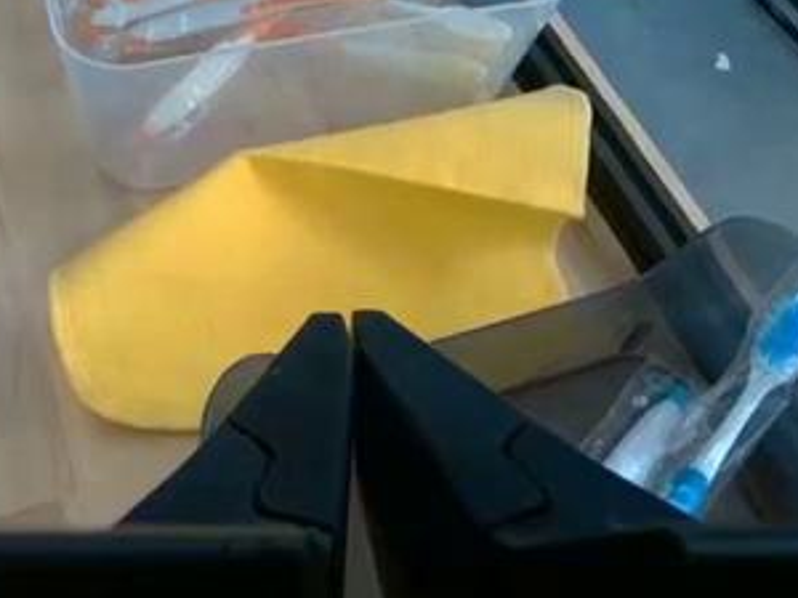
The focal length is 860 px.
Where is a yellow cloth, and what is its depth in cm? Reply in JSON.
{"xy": [400, 219], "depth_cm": 32.8}
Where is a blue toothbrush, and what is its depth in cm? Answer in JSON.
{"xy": [788, 338], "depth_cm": 24.4}
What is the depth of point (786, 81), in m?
1.696
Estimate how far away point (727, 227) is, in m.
0.269
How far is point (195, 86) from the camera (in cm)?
34.9
